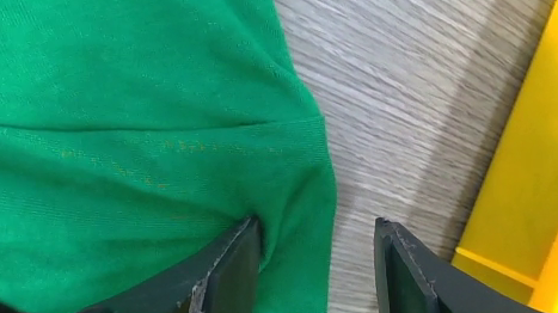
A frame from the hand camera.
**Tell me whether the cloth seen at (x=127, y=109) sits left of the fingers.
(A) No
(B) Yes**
(B)

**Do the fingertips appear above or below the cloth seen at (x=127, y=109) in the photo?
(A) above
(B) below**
(B)

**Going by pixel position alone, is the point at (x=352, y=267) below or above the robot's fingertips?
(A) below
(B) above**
(A)

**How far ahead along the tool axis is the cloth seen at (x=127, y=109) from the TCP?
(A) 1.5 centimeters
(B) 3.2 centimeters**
(A)

